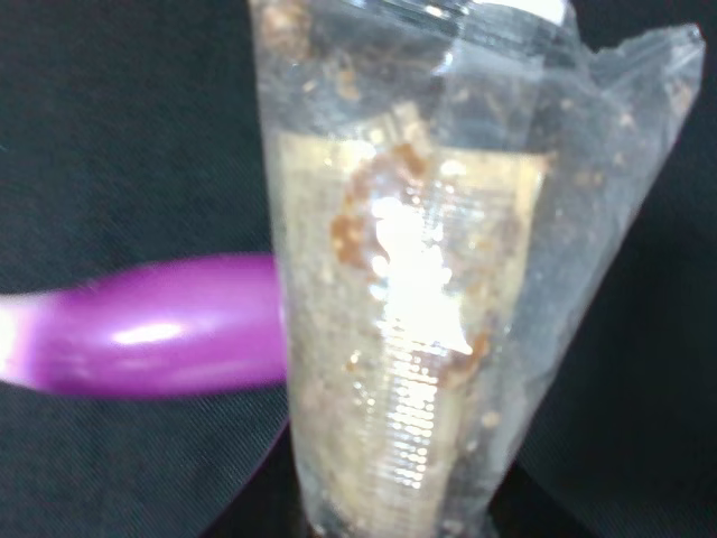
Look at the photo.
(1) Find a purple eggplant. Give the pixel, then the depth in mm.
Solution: (x=146, y=325), 241mm
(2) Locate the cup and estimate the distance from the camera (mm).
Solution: Cup not visible.
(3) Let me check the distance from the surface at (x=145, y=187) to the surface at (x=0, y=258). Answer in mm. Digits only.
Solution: 66
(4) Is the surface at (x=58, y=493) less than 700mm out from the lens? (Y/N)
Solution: Y.
